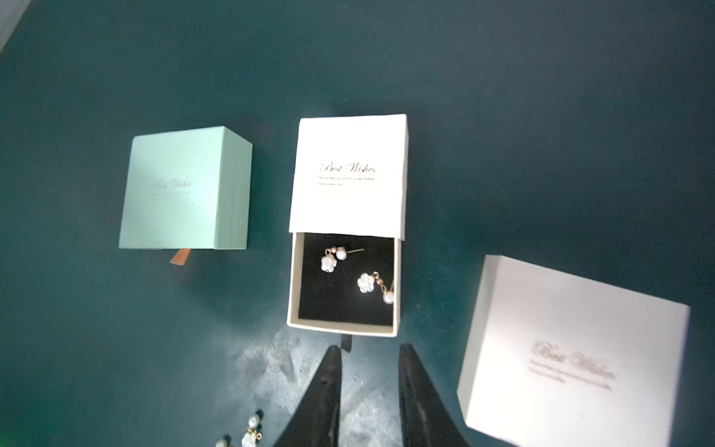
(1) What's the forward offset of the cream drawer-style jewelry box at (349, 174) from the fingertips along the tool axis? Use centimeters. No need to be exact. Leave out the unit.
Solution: 11
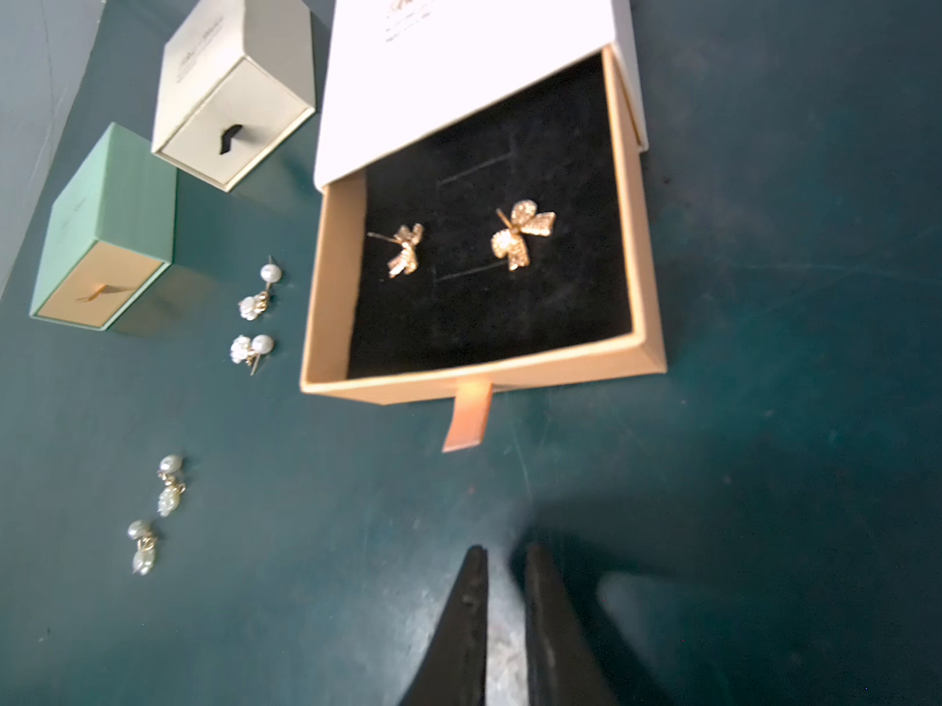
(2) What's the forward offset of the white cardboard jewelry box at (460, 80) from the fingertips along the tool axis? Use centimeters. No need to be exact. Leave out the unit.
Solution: 6
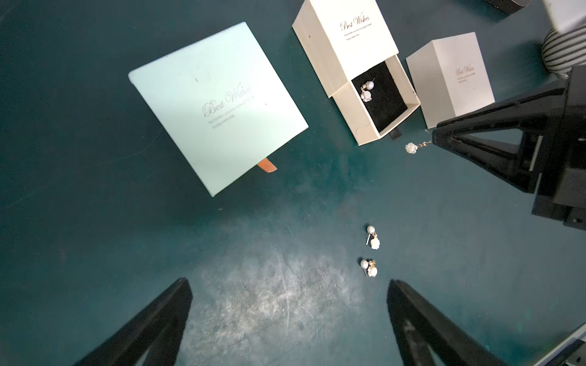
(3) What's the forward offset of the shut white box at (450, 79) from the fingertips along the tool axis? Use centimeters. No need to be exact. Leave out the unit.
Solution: 20
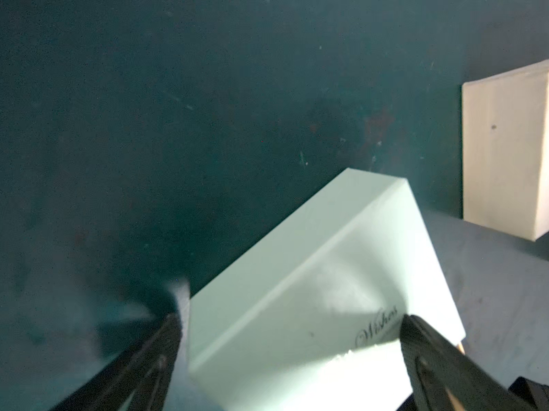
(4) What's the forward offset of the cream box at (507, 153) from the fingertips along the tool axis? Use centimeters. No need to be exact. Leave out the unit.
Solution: 5
